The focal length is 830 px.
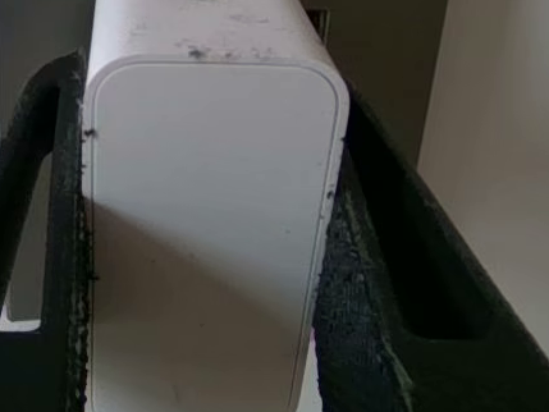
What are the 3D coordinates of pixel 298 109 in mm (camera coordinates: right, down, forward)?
(2, -11, 94)

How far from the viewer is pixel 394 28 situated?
0.16 m

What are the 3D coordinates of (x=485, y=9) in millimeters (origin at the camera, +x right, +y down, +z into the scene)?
(40, -39, 169)

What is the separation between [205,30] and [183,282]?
0.103ft

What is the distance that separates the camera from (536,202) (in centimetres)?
19.9

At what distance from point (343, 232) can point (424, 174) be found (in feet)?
0.30

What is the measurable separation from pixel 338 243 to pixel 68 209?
32 millimetres

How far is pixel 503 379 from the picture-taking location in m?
0.08

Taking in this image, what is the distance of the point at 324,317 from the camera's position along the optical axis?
0.348 ft

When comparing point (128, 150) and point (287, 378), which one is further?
point (287, 378)

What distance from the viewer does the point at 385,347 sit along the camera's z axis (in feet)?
0.27

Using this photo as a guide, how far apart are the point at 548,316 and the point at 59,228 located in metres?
0.16

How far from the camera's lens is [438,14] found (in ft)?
0.52

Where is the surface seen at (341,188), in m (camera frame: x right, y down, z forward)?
(0.007, -0.002, 0.102)

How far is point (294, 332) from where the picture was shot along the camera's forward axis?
4.43 inches

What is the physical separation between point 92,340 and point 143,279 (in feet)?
0.04

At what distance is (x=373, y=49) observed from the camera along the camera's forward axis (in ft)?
0.52

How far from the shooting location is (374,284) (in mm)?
90
